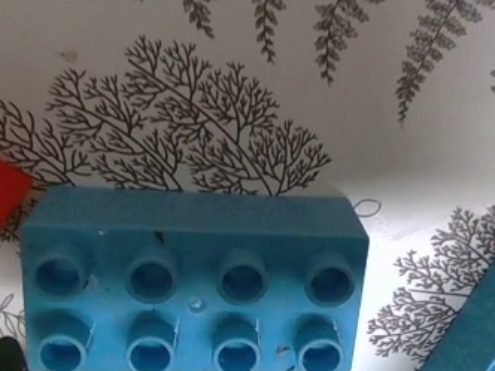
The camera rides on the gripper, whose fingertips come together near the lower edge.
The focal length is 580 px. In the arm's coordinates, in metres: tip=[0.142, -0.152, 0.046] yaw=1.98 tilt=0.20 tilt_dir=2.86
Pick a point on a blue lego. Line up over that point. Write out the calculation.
Blue lego: pixel (149, 283)
Spot straight below the gripper: (282, 299)
Error right in the picture ~ -0.025 m
Error up in the picture ~ 0.005 m
Picture right, in the arm's axes = (cos(yaw), sin(yaw)) = (cos(1.98), sin(1.98)) = (-0.398, 0.917)
Picture up, in the arm's axes = (-sin(yaw), cos(yaw)) = (-0.917, -0.398)
Move = error right * picture right + error up * picture up = -0.025 * (-0.398, 0.917) + 0.005 * (-0.917, -0.398) = (0.005, -0.025) m
Target = tip + move = (0.142, -0.152) + (0.005, -0.025) = (0.147, -0.177) m
Length of the move = sqrt(0.005**2 + (-0.025)**2) = 0.025 m
Lined up already (within 0.02 m)? 0.025 >= 0.02, so no
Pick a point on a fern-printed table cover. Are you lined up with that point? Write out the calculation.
Fern-printed table cover: pixel (451, 8)
Spot straight below the gripper: (282, 299)
Error right in the picture ~ 0.037 m
Error up in the picture ~ 0.053 m
Picture right, in the arm's axes = (cos(yaw), sin(yaw)) = (cos(1.98), sin(1.98)) = (-0.398, 0.917)
Picture up, in the arm's axes = (-sin(yaw), cos(yaw)) = (-0.917, -0.398)
Move = error right * picture right + error up * picture up = 0.037 * (-0.398, 0.917) + 0.053 * (-0.917, -0.398) = (-0.063, 0.013) m
Target = tip + move = (0.142, -0.152) + (-0.063, 0.013) = (0.079, -0.139) m
Length of the move = sqrt((-0.063)**2 + 0.013**2) = 0.064 m
Lined up (within 0.02 m)? 0.064 >= 0.02, so no
